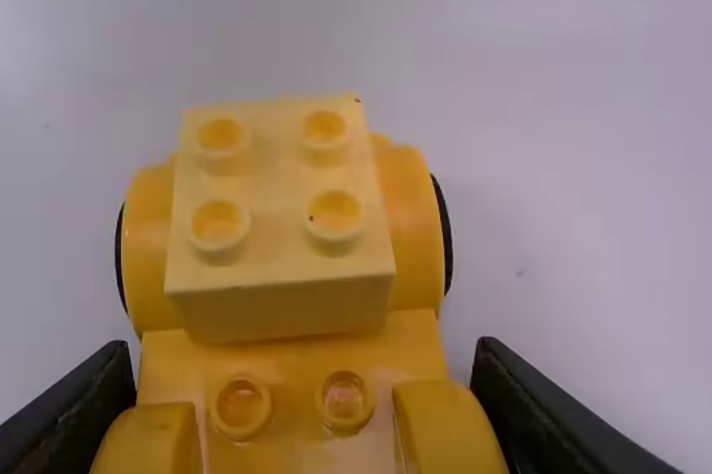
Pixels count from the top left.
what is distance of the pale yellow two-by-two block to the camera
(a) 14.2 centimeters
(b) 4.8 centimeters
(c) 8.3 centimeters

c

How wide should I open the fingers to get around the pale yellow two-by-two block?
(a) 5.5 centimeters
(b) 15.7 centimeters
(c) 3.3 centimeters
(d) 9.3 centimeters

c

